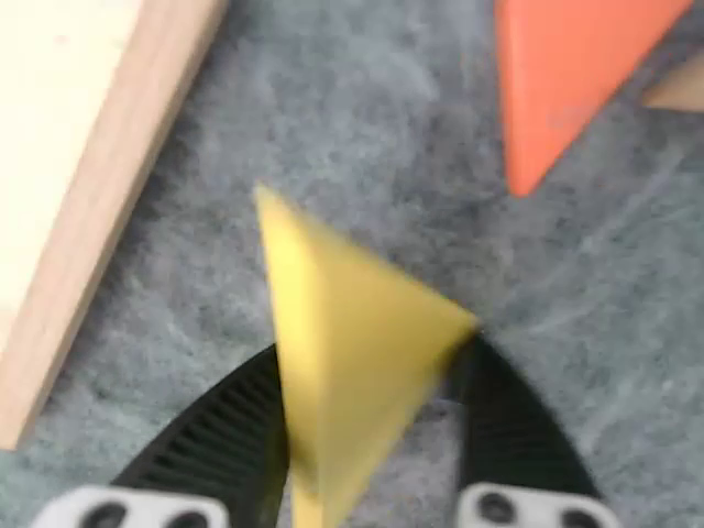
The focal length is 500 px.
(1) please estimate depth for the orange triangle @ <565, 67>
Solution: It's roughly 3.4 inches from the lens.
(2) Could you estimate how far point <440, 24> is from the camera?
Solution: Roughly 3.6 inches from the viewpoint.
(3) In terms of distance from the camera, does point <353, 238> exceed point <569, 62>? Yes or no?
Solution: Yes
